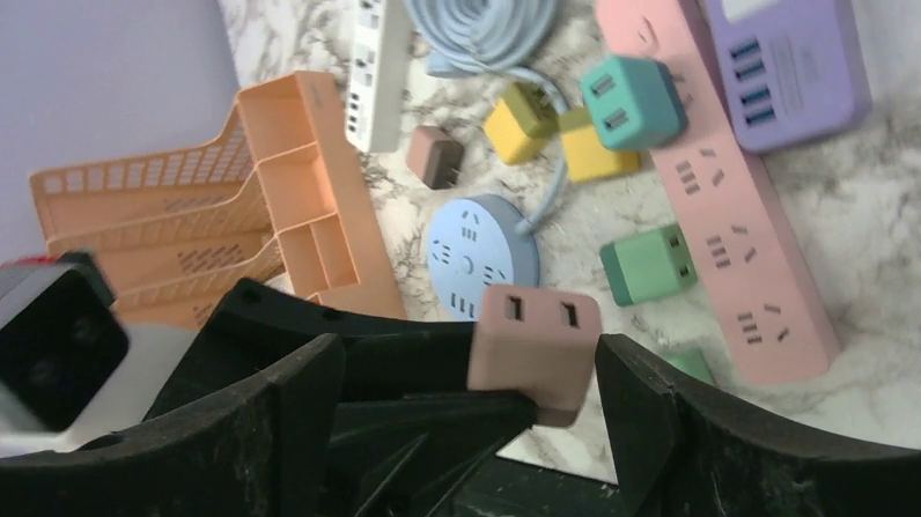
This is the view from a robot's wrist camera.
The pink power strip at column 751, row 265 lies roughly 0.169 m from the fingertips.
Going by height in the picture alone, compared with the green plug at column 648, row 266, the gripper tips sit lower.
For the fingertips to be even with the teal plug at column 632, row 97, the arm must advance 0.127 m.
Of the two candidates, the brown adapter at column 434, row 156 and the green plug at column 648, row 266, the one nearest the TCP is the green plug.
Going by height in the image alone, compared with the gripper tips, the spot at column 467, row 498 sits lower.
